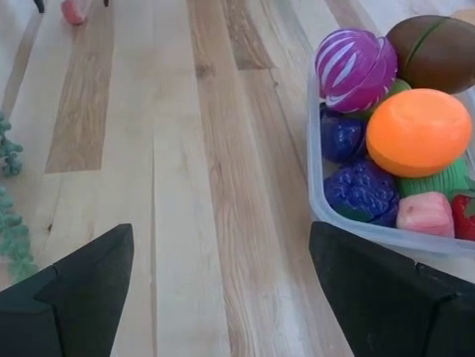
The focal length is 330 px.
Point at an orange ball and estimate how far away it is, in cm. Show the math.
Location: (420, 125)
Edges: (419, 89), (419, 177)
Span in pixels = 177 - 89 = 88 px
True span: about 5.2 cm
Distance = focal length * true span / span in pixels = 330 * 5.2 / 88 = 19.5 cm
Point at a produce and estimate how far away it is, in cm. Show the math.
Location: (355, 57)
Edges: (356, 29), (356, 110)
Span in pixels = 110 - 29 = 81 px
True span: about 5.4 cm
Distance = focal length * true span / span in pixels = 330 * 5.4 / 81 = 22.0 cm
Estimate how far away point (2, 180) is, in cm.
25.9
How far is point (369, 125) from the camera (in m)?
0.20
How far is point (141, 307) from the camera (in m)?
0.20
